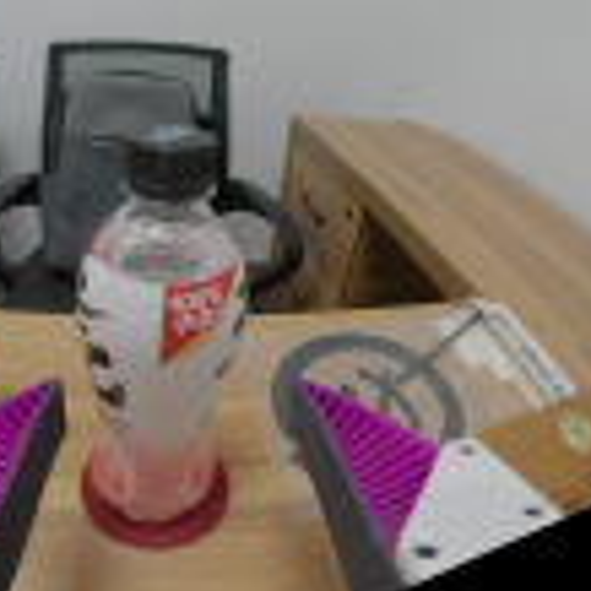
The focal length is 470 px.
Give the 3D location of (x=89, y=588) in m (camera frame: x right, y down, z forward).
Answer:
(-0.093, 0.162, 0.197)

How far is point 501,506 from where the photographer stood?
0.282 feet

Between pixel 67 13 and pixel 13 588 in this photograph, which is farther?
pixel 67 13

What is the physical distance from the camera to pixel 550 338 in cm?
47.7

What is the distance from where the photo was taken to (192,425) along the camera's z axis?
0.190 meters

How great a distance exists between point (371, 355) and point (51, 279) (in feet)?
2.293

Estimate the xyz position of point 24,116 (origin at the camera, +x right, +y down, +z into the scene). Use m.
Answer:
(-0.792, -0.520, 1.165)

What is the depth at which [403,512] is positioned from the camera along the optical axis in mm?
94

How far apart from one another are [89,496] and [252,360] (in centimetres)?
17.2

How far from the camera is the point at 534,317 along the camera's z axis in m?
0.507

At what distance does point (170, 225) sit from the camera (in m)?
0.153

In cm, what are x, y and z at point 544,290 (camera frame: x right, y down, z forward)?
(33.7, 0.9, 56.6)

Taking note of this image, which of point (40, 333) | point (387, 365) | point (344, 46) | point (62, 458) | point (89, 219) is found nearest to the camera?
point (62, 458)

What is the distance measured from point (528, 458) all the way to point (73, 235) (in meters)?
0.828

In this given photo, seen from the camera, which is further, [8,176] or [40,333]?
[8,176]

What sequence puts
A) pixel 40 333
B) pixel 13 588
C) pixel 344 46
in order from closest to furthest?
pixel 13 588, pixel 40 333, pixel 344 46

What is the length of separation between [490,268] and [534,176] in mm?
533

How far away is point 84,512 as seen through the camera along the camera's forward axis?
23.5 cm

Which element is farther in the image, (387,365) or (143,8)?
(143,8)

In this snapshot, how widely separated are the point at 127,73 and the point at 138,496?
0.841m

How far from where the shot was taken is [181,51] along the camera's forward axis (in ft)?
3.123

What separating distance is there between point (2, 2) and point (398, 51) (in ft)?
4.087

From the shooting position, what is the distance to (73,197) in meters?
0.808
